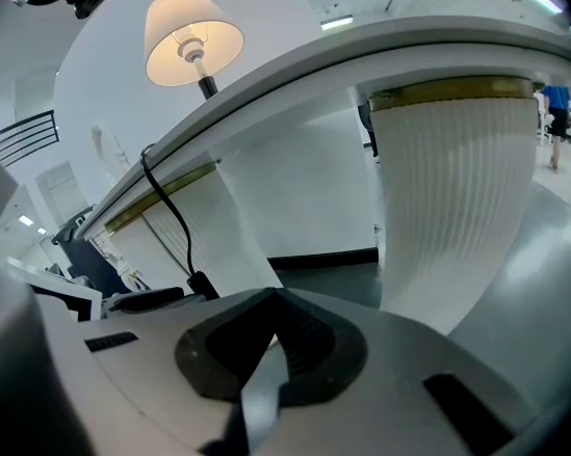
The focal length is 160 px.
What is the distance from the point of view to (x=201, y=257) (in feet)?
1.18

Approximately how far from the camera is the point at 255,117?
3.79 inches

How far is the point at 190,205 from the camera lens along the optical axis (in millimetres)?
327

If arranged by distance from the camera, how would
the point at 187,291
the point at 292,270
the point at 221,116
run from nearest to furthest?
1. the point at 221,116
2. the point at 187,291
3. the point at 292,270

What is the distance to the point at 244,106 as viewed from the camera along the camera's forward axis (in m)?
0.09

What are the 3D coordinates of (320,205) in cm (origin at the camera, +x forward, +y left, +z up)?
(69.5, -15.9, 10.1)

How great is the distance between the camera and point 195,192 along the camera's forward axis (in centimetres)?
33.4

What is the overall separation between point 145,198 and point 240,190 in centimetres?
51.2

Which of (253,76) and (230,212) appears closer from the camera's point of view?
(253,76)

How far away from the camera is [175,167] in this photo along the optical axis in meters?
0.13

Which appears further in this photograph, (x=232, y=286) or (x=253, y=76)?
(x=232, y=286)

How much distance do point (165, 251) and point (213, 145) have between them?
312 mm

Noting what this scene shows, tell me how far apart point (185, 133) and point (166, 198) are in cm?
6.7

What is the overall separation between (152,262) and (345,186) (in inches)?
27.53

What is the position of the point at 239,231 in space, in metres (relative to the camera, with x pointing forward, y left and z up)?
(0.472, 0.141, -0.011)

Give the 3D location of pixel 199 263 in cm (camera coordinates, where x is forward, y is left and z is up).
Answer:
(35.8, 21.4, -9.2)

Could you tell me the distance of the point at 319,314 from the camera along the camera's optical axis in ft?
0.26

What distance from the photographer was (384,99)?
14.6 centimetres

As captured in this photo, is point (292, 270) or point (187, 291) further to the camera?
point (292, 270)

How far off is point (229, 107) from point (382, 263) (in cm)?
92.4

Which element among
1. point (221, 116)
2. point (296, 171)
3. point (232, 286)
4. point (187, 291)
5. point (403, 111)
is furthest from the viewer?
point (296, 171)

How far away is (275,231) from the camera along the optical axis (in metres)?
0.84

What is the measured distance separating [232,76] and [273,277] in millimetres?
835
